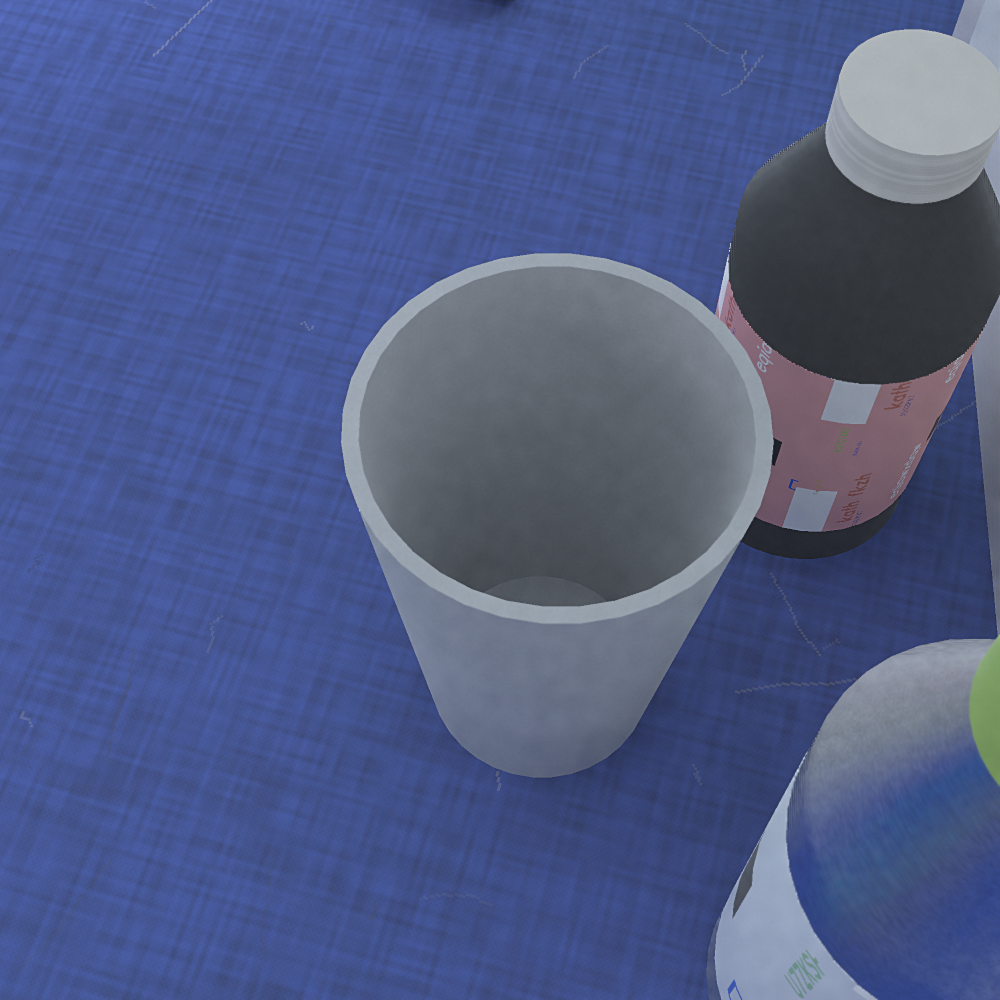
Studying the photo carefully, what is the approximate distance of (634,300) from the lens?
0.932 ft

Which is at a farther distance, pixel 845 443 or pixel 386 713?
pixel 386 713

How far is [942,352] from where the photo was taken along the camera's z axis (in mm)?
304

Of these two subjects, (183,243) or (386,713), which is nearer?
(386,713)

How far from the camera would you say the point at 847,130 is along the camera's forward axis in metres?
0.27

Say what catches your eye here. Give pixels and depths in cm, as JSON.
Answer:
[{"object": "cup", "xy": [553, 493], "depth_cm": 34.2}]

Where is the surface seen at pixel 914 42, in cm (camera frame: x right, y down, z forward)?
(7.6, -8.4, 28.0)

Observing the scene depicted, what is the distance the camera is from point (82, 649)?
36.7cm

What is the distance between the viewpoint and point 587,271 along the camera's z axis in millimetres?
282

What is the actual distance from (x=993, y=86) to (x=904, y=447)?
0.09 metres

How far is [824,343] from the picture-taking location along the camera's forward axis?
30.1 cm

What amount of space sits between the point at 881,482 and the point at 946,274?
7.0 cm

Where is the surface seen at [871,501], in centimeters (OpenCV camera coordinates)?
(8.6, 0.0, 35.7)

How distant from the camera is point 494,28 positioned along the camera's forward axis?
0.46 m

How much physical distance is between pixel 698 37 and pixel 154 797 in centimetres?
27.4

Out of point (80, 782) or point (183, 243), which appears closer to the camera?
point (80, 782)

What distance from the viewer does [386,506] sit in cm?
29.0
